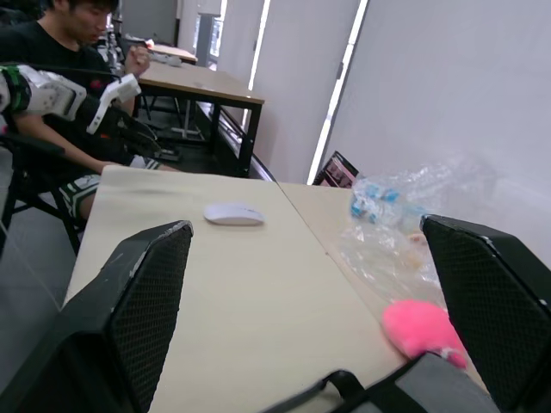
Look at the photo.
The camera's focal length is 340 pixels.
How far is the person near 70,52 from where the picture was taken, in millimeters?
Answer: 1014
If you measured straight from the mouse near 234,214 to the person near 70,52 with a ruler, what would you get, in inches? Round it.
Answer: 33
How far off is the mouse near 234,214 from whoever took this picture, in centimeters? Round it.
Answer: 61
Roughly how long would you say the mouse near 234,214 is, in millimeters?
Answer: 111
